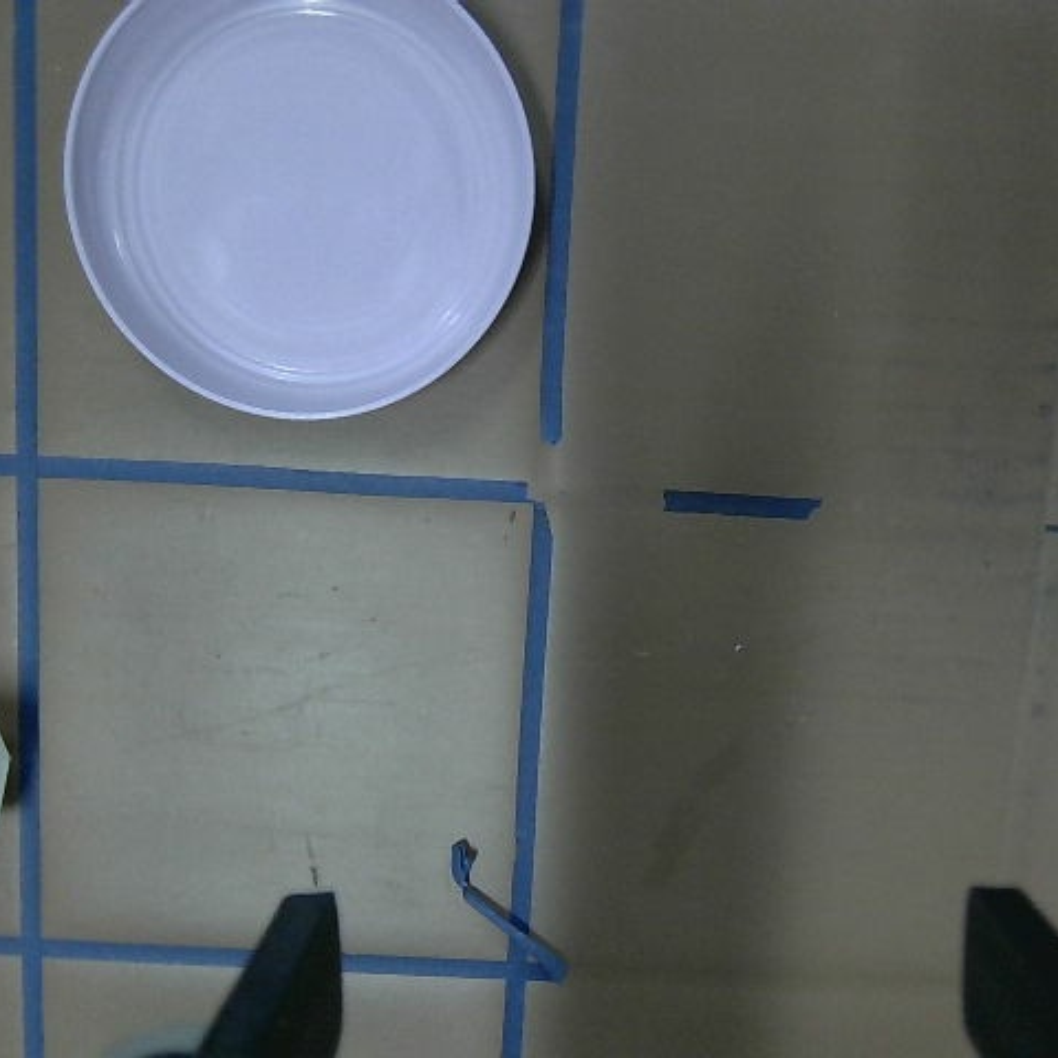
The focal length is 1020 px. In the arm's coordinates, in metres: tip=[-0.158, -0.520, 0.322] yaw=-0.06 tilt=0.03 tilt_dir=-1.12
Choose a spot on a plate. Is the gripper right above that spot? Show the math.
Plate: at (300, 175)
Going straight down, the gripper lands at: (596, 565)
Error right in the image ~ -0.130 m
Error up in the image ~ 0.179 m
Image right, in the arm's axes = (cos(yaw), sin(yaw)) = (cos(-0.06), sin(-0.06)) = (0.998, -0.060)
Image up, in the arm's axes = (-sin(yaw), cos(yaw)) = (0.060, 0.998)
Move = error right * image right + error up * image up = -0.130 * (0.998, -0.060) + 0.179 * (0.060, 0.998) = (-0.119, 0.186) m
Target = tip + move = (-0.158, -0.520) + (-0.119, 0.186) = (-0.277, -0.334) m
Length of the move = sqrt((-0.119)**2 + 0.186**2) = 0.221 m
Lined up (within 0.02 m)? 0.221 >= 0.02, so no
